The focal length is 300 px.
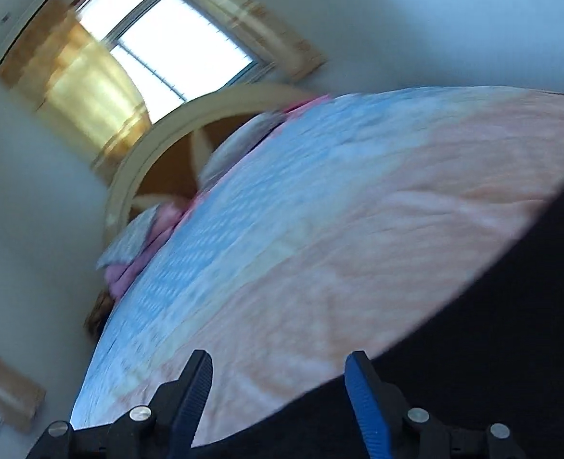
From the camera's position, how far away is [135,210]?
1770 millimetres

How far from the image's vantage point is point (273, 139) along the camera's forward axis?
3.927 ft

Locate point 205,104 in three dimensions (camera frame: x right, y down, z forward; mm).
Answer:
(-447, -764, 1626)

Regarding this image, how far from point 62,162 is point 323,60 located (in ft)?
5.849

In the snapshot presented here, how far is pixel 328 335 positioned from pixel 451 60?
167.3 centimetres

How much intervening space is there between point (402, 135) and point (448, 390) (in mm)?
352

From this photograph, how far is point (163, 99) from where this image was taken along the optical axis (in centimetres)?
170.4

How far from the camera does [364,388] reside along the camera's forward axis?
0.280 feet

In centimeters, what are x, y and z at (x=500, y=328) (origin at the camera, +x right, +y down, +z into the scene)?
(11.3, 4.5, 11.5)

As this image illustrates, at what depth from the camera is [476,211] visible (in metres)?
0.185

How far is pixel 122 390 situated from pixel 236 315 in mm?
363

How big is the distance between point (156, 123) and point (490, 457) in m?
1.901

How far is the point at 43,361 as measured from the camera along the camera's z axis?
1.339 m

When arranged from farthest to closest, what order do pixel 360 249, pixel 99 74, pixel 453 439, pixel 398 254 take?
1. pixel 99 74
2. pixel 360 249
3. pixel 398 254
4. pixel 453 439

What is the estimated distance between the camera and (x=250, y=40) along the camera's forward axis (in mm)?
1558

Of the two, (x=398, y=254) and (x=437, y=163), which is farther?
(x=437, y=163)

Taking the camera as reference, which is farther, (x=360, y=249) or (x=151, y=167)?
(x=151, y=167)

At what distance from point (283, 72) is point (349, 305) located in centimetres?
179.1

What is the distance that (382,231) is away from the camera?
0.258 metres

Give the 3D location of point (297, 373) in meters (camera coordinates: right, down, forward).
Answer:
(0.012, 0.107, 0.203)

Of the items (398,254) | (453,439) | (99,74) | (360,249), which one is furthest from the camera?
(99,74)

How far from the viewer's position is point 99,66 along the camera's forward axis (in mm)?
1425

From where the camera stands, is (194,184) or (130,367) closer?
(130,367)
